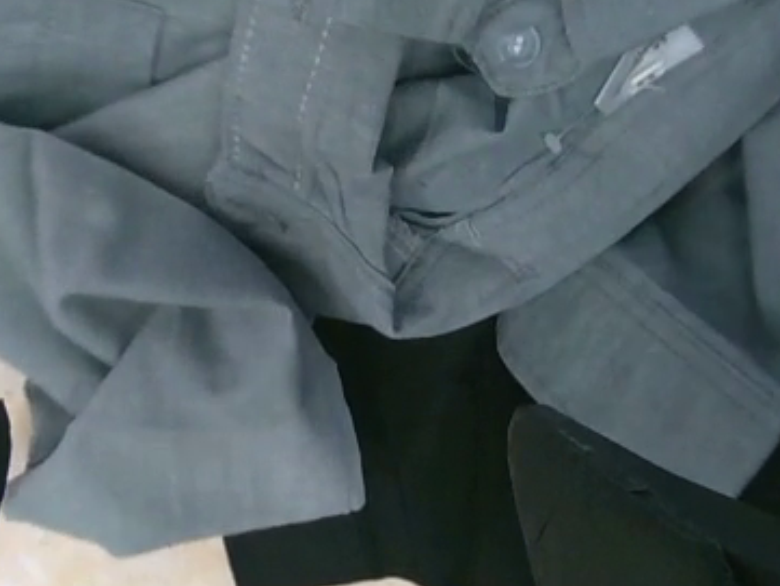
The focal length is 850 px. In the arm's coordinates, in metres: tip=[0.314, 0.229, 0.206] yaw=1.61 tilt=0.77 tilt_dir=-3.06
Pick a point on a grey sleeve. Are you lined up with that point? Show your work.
Grey sleeve: pixel (173, 403)
Spot straight below the gripper: (278, 333)
Error right in the picture ≈ -0.032 m
Error up in the picture ≈ -0.023 m
Picture right, in the arm's axes = (cos(yaw), sin(yaw)) = (cos(1.61), sin(1.61)) = (-0.039, 0.999)
Picture up, in the arm's axes = (-sin(yaw), cos(yaw)) = (-0.999, -0.039)
Move = error right · picture right + error up · picture up = -0.032 · (-0.039, 0.999) + (-0.023) · (-0.999, -0.039) = (0.024, -0.031) m
Target = tip + move = (0.314, 0.229) + (0.024, -0.031) = (0.338, 0.198) m
Length of the move = √(0.024² + (-0.031)²) = 0.039 m
Lined up (within 0.02 m)? 0.039 ≥ 0.02, so no
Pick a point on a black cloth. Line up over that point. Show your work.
Black cloth: pixel (454, 468)
Spot straight below the gripper: (278, 333)
Error right in the picture ≈ 0.067 m
Error up in the picture ≈ -0.063 m
Picture right, in the arm's axes = (cos(yaw), sin(yaw)) = (cos(1.61), sin(1.61)) = (-0.039, 0.999)
Picture up, in the arm's axes = (-sin(yaw), cos(yaw)) = (-0.999, -0.039)
Move = error right · picture right + error up · picture up = 0.067 · (-0.039, 0.999) + (-0.063) · (-0.999, -0.039) = (0.060, 0.069) m
Target = tip + move = (0.314, 0.229) + (0.060, 0.069) = (0.374, 0.298) m
Length of the move = √(0.060² + 0.069²) = 0.091 m
Lined up to begin with (within 0.02 m)? 0.091 ≥ 0.02, so no
